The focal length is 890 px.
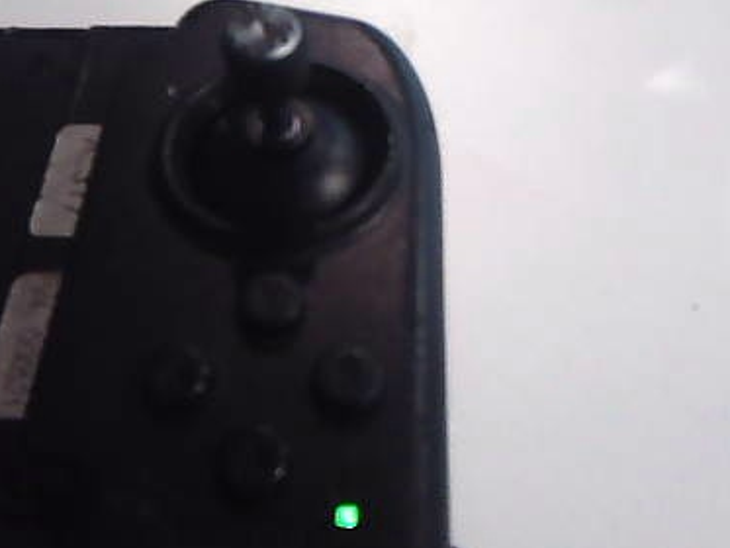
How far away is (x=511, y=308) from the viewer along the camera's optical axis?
0.14 meters

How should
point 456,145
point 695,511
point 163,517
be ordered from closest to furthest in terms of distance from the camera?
1. point 163,517
2. point 695,511
3. point 456,145

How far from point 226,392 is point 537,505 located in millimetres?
57

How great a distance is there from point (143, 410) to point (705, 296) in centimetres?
9.2

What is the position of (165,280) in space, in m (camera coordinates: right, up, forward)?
(-0.023, -0.001, 0.101)

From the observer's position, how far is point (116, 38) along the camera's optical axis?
137 mm

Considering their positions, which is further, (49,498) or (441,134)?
(441,134)

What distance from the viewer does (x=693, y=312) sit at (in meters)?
0.14

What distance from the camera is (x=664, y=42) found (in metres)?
0.17

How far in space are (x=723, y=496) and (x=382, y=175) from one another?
0.07 meters

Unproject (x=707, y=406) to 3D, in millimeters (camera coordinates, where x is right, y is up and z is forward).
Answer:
(50, -19, 135)

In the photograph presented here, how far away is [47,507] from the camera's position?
9.4cm

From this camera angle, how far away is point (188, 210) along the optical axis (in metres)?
0.10

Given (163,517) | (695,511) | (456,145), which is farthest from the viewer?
(456,145)

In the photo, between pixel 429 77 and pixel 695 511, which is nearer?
pixel 695 511

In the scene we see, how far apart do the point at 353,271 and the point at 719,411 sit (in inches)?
2.63

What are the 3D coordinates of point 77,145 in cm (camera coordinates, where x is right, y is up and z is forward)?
(-4.1, 1.8, 12.5)

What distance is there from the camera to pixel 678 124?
15.7 cm

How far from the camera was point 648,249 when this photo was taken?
147 millimetres

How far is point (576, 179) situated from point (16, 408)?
96 mm

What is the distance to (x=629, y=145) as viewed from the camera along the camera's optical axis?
0.16 m

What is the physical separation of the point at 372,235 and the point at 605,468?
55 mm
